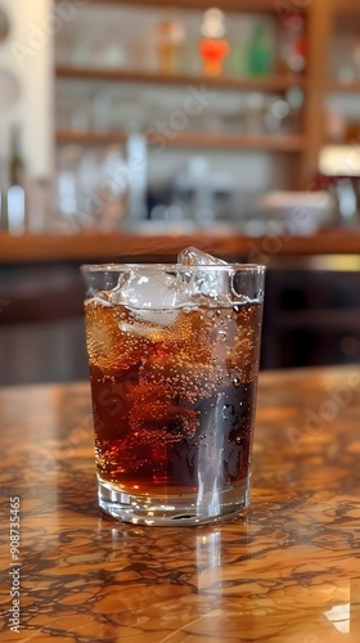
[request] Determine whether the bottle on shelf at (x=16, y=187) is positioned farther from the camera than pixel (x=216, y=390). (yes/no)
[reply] yes
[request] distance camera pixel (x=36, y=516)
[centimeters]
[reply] 200.1
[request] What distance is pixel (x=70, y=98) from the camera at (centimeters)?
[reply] 511.4
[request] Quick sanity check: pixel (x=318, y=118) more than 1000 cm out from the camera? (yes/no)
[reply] no
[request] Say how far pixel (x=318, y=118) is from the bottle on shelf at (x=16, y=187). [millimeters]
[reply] 1595
